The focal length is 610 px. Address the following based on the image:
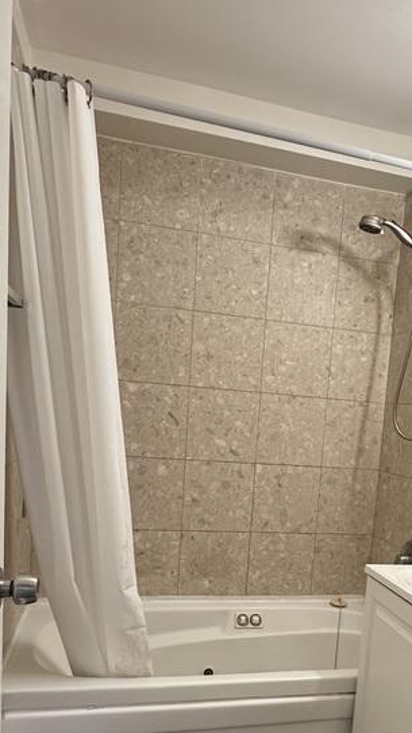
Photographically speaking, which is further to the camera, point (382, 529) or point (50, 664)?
point (382, 529)

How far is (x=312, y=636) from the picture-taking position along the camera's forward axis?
2462 millimetres

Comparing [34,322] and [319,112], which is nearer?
[34,322]

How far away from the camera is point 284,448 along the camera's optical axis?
277 cm

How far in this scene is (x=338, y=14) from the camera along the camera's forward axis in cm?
209

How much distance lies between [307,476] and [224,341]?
0.73 m

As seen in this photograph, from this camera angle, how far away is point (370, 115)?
2606 millimetres

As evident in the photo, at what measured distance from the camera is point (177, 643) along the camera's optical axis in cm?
240

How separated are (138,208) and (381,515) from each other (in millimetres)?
1733

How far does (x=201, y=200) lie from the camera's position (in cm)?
282

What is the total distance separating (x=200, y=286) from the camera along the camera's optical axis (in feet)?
9.11

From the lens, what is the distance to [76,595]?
1.76 m

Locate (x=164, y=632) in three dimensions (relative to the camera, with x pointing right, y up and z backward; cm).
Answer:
(-18, -114, -246)

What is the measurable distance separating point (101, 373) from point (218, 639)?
1346 millimetres

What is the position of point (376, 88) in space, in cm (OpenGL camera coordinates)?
(64, 99, -241)

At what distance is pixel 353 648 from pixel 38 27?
2.61 meters

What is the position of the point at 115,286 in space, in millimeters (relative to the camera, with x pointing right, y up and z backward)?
(-364, 305, -2725)

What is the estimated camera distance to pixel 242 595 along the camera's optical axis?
8.80ft

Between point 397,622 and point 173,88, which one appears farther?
point 173,88

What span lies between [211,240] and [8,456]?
133cm

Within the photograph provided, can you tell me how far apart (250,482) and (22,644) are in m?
1.20
